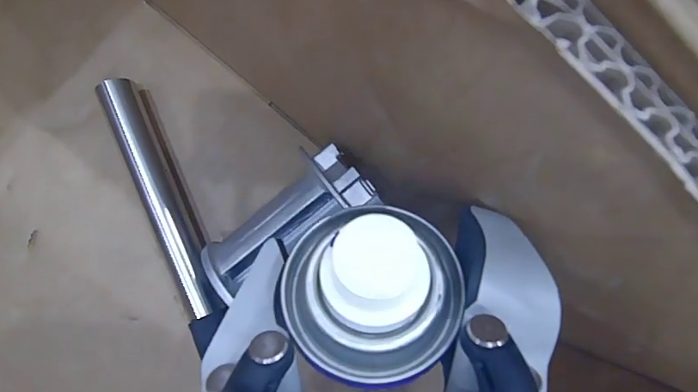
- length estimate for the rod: 10.0 cm.
